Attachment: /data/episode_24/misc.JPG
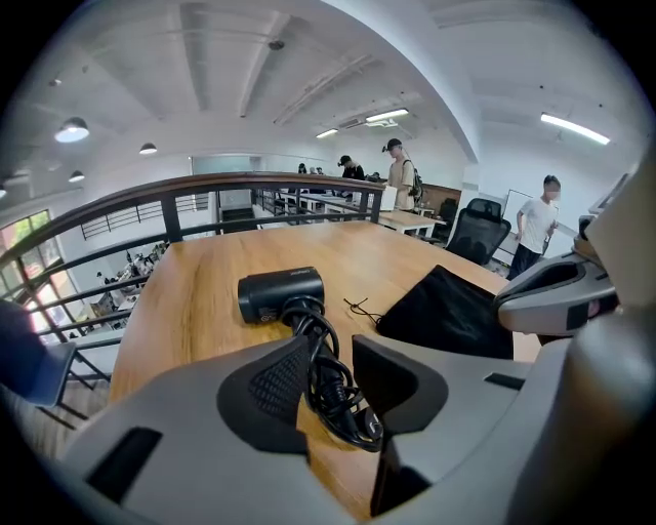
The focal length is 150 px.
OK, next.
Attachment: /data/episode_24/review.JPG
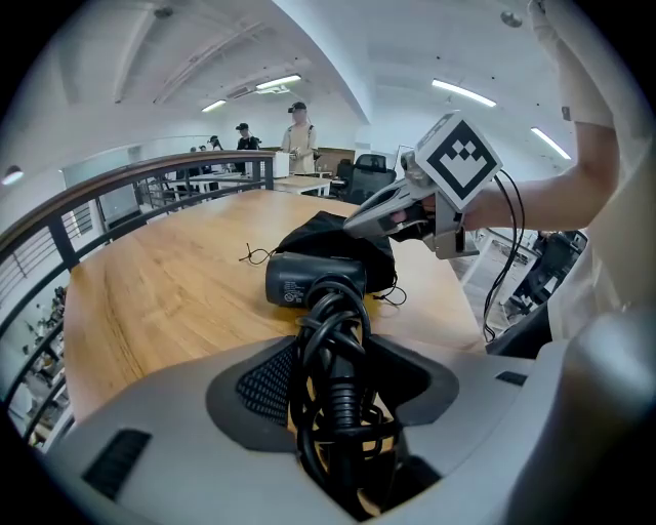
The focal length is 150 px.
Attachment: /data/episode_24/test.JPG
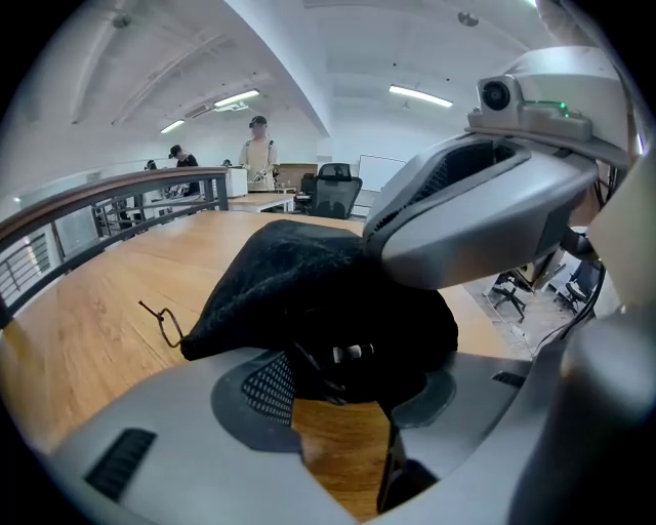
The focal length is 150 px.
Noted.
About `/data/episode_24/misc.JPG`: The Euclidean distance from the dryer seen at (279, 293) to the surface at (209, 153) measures 6.67 m.
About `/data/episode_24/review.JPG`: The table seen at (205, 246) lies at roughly 0.30 m from the camera.
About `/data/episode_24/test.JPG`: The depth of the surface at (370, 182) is 3.74 m.
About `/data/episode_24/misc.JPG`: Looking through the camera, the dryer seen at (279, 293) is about 0.19 m away.
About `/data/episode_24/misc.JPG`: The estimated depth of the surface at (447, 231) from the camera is 3.46 m.
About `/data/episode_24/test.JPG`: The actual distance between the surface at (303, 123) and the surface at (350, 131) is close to 1.29 m.
